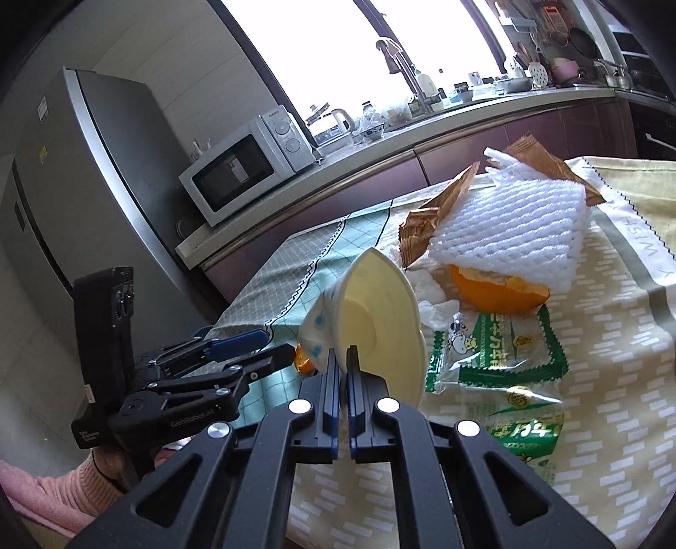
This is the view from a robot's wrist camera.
Find the depth of the crushed white paper cup seen at (380, 321). No need to be exact. 15 centimeters
Can you tell how far pixel (284, 78) is from the camera? No need to be exact. 97 centimeters
Farther one, pixel (413, 223) or pixel (452, 171)? pixel (452, 171)
I need to know which of pixel (481, 434) and pixel (306, 494) is farther from the camera. pixel (306, 494)
